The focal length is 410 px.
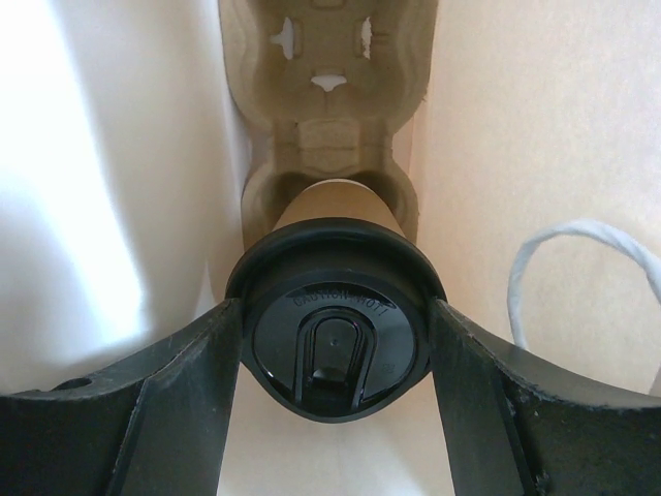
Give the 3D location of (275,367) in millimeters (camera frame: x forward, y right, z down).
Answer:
(151, -24, 42)

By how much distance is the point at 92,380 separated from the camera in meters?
0.075

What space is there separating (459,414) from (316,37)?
0.531 feet

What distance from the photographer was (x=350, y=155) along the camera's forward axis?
0.197 m

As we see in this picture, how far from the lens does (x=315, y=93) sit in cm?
19.0

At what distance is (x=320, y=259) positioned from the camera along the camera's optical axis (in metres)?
0.134

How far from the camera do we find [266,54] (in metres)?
0.180

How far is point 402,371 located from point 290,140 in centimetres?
11.8

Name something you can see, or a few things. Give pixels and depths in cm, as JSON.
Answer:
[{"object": "coffee", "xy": [331, 357], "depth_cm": 14.8}, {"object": "carrier", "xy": [331, 103], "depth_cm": 19.1}]

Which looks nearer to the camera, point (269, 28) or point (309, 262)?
point (309, 262)

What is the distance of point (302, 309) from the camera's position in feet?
0.453

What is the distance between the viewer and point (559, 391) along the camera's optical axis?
0.070m

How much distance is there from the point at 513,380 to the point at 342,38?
0.532 ft

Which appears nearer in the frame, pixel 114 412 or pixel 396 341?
pixel 114 412

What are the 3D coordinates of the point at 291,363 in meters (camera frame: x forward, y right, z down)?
(0.150, -0.017, 0.040)

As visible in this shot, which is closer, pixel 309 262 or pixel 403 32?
pixel 309 262

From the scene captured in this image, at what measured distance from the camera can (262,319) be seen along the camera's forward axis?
14.0 centimetres

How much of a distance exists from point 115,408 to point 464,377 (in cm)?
7.9
